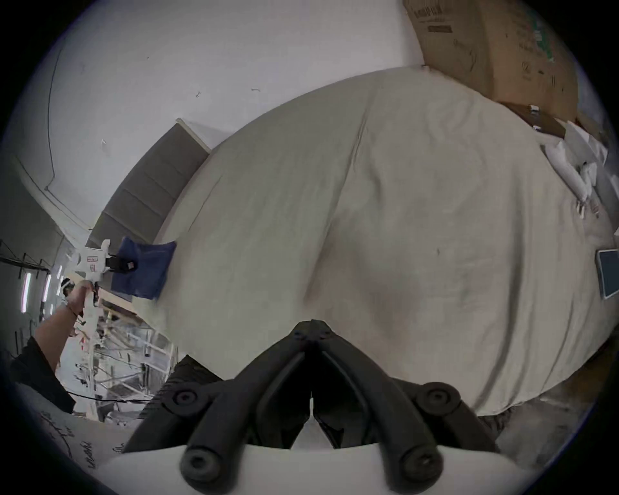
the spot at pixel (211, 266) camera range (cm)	35.1
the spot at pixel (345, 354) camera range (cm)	7.2
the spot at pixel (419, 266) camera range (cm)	17.9
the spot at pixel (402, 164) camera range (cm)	25.3
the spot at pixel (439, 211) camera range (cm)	19.4
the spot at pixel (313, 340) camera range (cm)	8.5
